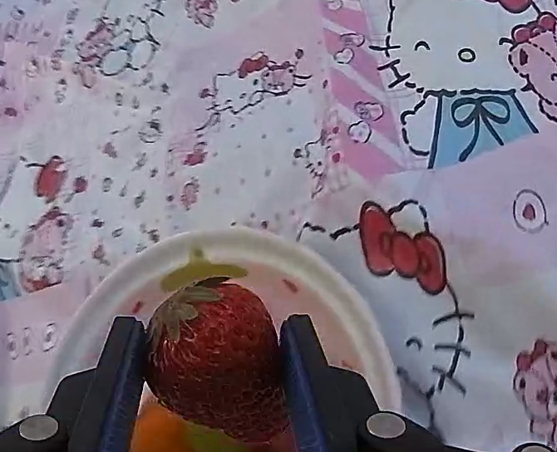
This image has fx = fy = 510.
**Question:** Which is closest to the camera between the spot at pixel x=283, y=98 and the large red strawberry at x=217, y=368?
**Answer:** The closer one is the large red strawberry at x=217, y=368.

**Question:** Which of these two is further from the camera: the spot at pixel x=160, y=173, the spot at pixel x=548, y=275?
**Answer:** The more distant is the spot at pixel x=160, y=173.

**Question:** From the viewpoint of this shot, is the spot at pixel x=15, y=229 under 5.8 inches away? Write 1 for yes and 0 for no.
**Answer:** 0

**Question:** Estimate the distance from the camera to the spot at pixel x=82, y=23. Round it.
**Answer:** About 17 inches.

